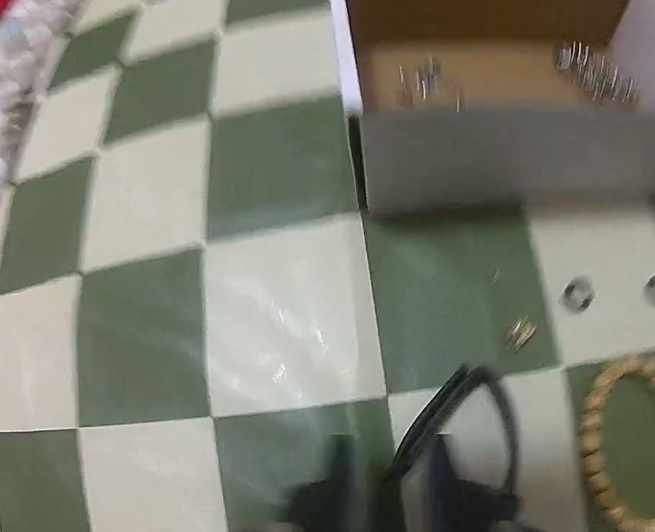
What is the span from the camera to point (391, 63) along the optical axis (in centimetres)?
23.8

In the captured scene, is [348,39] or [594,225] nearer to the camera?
[348,39]

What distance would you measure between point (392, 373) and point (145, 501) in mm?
128

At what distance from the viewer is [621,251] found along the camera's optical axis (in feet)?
0.600

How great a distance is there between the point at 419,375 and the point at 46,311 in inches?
7.93

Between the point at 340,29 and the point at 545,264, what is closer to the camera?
the point at 340,29

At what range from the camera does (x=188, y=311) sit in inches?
7.86

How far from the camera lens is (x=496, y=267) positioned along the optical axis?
18.8 centimetres

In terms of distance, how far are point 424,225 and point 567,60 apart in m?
0.152

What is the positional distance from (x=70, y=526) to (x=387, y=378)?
0.584ft

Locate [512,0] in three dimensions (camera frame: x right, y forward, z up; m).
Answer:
(0.099, 0.208, 0.160)

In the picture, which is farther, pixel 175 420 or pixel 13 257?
pixel 13 257

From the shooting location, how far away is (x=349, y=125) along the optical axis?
0.475 ft

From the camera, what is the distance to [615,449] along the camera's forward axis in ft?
0.494

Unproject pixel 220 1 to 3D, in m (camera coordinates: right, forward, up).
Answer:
(-0.086, 0.290, 0.204)

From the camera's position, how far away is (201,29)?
0.911 feet

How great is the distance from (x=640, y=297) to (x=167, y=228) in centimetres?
23.7

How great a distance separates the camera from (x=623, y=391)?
159 millimetres

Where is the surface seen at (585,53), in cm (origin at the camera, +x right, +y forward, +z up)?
(15.7, 22.6, 14.4)

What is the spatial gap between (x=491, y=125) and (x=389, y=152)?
0.127 feet

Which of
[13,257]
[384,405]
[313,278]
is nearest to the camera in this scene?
[384,405]

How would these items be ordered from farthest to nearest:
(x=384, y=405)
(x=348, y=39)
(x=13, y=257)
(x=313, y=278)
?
1. (x=13, y=257)
2. (x=313, y=278)
3. (x=384, y=405)
4. (x=348, y=39)

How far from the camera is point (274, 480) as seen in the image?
0.549 ft
